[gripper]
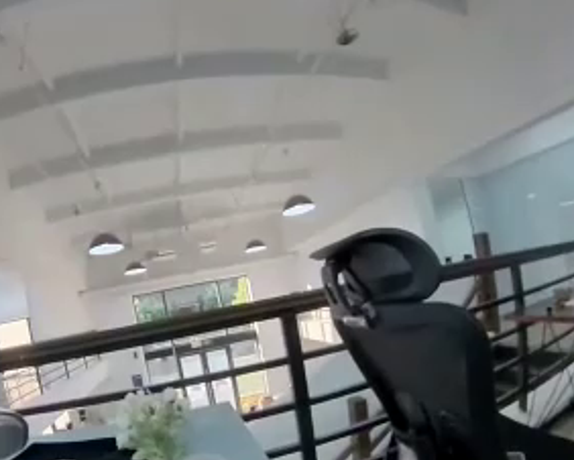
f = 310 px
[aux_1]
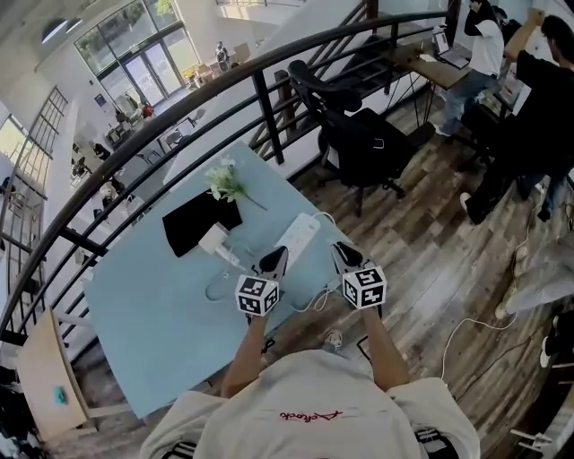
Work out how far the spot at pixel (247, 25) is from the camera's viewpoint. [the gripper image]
3.14 metres
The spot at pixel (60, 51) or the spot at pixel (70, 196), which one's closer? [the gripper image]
The spot at pixel (60, 51)
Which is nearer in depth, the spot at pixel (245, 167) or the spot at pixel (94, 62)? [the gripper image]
The spot at pixel (94, 62)
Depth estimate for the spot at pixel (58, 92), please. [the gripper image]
2.81 metres
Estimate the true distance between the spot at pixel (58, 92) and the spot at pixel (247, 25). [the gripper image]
2.15 metres
